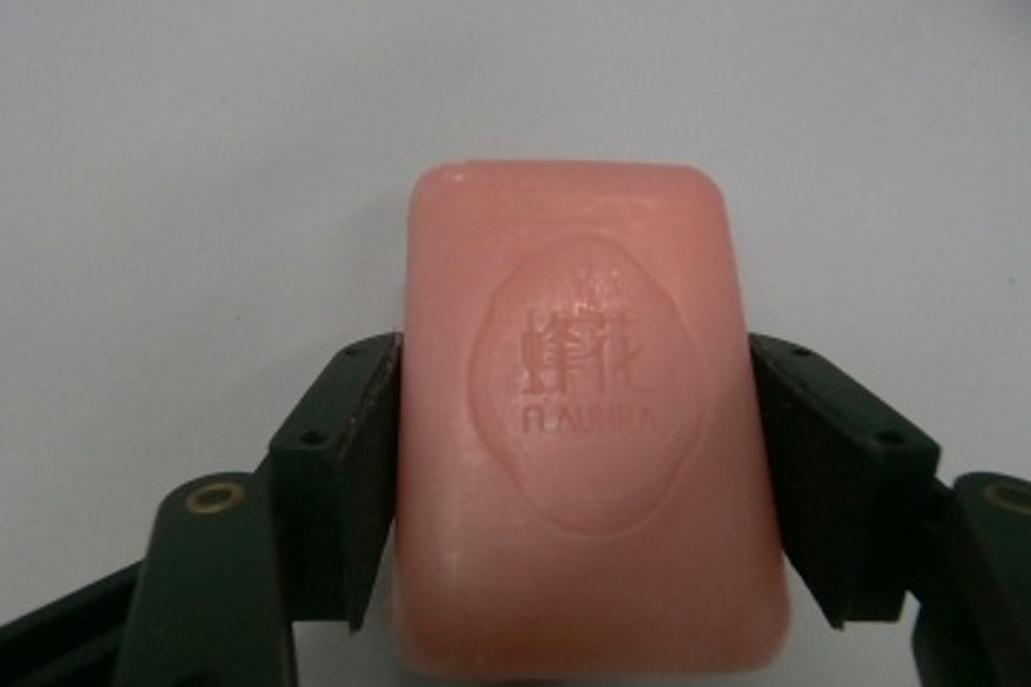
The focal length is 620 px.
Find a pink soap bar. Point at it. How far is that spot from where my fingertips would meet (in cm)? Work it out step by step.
Where the fingertips would meet: at (557, 385), depth ≈ 11.4 cm
Pink soap bar: at (591, 553), depth ≈ 7.5 cm
Forward = object depth − fingertip depth = 7.5 − 11.4 = -3.9 cm
Right of the fingertips ≈ 0.1 cm
Down from the fingertips ≈ 1.8 cm
Total distance = √(forward² + right² + down²) = √((-3.9)² + 0.1² + 1.8²) = 4.3 cm
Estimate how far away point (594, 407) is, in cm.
8.0
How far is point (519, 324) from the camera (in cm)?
8.3
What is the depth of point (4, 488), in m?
0.10
